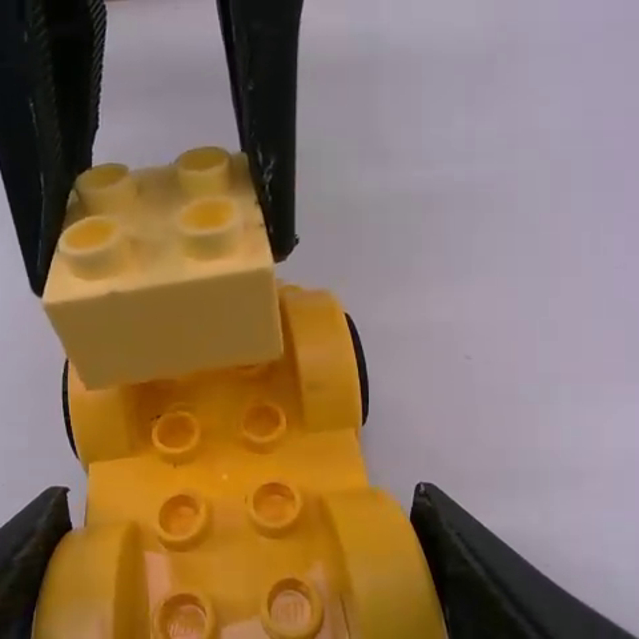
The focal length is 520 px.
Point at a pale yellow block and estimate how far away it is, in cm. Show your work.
Position in the image: (181, 326)
Edge pixels: (45, 285), (269, 249)
Size in the image = sqrt((269 - 45)^2 + (285 - 249)^2) = 227 px
Actual size ≈ 3.2 cm
Distance from the camera = focal length * actual size / size in the image = 520 * 3.2 / 227 = 7.3 cm
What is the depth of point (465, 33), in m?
0.264
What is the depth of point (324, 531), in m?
0.086
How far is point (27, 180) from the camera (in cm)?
7.7
